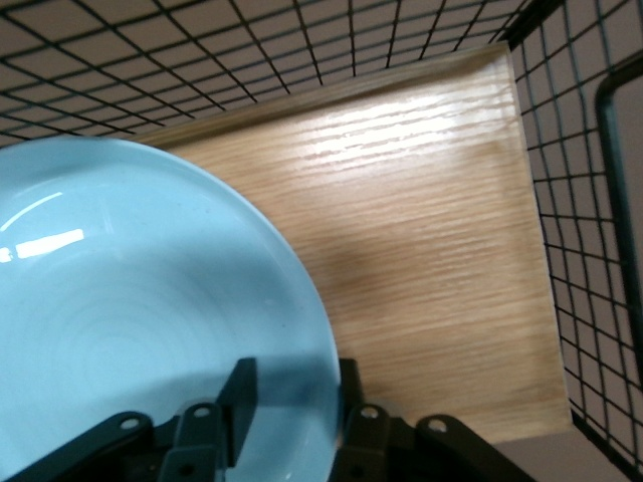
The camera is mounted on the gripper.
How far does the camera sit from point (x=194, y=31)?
0.257 m

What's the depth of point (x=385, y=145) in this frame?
0.147 m

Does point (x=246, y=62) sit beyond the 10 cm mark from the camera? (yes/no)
Yes

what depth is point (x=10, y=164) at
0.139 m

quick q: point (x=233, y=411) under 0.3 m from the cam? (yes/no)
Yes

